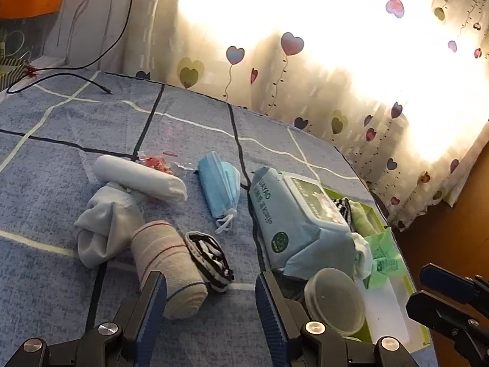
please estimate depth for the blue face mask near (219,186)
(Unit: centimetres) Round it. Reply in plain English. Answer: Along the camera's viewing axis, the blue face mask near (219,186) is 31 centimetres out.
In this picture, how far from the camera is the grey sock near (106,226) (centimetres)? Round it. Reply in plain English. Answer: From where the picture was taken, the grey sock near (106,226) is about 20 centimetres away.
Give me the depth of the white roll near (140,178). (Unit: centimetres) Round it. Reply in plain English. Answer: In this image, the depth of the white roll near (140,178) is roughly 24 centimetres.
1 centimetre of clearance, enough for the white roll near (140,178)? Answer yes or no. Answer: No
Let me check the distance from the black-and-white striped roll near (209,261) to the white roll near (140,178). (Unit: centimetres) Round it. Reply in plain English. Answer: The black-and-white striped roll near (209,261) and the white roll near (140,178) are 10 centimetres apart.
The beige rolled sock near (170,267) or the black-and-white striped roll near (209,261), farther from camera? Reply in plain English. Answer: Of the beige rolled sock near (170,267) and the black-and-white striped roll near (209,261), the one with the larger depth is the black-and-white striped roll.
